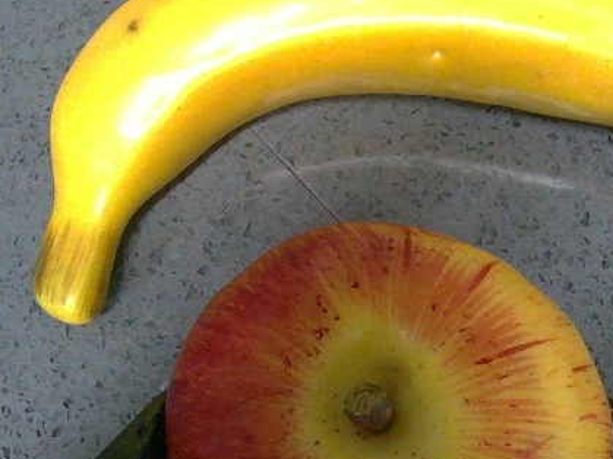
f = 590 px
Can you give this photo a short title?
Apple Beneath a Curving Banana
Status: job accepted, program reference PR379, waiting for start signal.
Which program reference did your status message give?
PR379
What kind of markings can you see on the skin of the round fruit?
Red streaks and small dark specks
I'd like the distance from the camera to the spot at pixel (603,145). Give it in mm. Digits only.
157
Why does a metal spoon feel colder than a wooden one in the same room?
Metal conducts heat away from your hand faster than wood does.
Pick the farther one: the loose apple seen at (389,430) or the spot at pixel (536,127).
spot at pixel (536,127)
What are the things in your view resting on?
They are resting on a grey, speckled surface.
